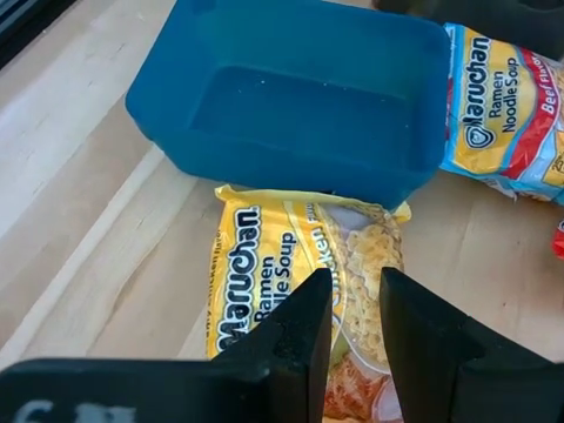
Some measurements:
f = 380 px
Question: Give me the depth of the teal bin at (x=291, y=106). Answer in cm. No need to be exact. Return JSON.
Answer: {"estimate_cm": 31}

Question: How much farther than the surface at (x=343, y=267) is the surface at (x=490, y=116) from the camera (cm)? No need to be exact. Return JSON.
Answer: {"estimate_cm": 5}

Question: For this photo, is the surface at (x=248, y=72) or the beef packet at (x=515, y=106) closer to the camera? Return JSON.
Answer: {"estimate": "beef packet at (x=515, y=106)"}

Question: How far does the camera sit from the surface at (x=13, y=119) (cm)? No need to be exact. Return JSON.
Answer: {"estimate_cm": 31}

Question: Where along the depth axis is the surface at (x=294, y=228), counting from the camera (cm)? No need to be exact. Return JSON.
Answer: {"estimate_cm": 22}

